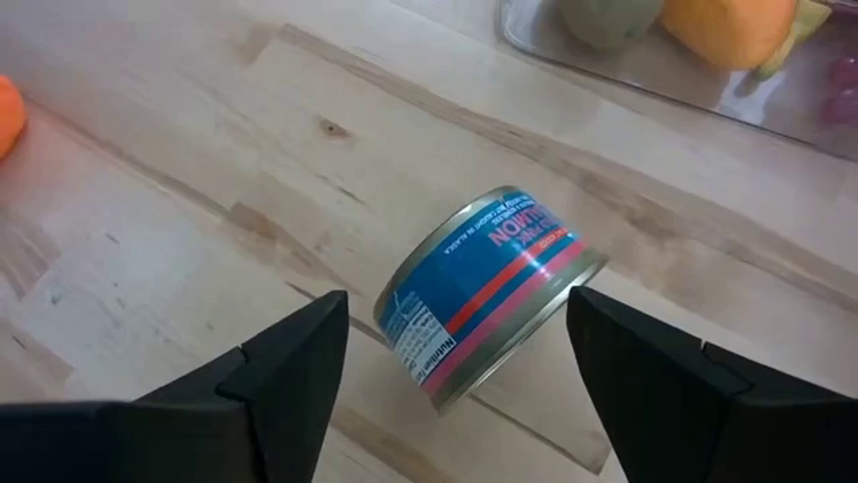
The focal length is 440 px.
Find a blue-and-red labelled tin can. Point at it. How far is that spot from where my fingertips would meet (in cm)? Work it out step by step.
Where the fingertips would meet: pixel (469, 311), depth ≈ 10.9 cm
Blue-and-red labelled tin can: pixel (484, 281), depth ≈ 13.3 cm
Forward = object depth − fingertip depth = 13.3 − 10.9 = 2.4 cm
Right of the fingertips ≈ 0.7 cm
Down from the fingertips ≈ -0.5 cm
Total distance = √(forward² + right² + down²) = √(2.4² + 0.7² + (-0.5)²) = 2.5 cm
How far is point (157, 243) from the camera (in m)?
0.228
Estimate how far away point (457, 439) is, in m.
0.195
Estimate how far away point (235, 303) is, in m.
0.217
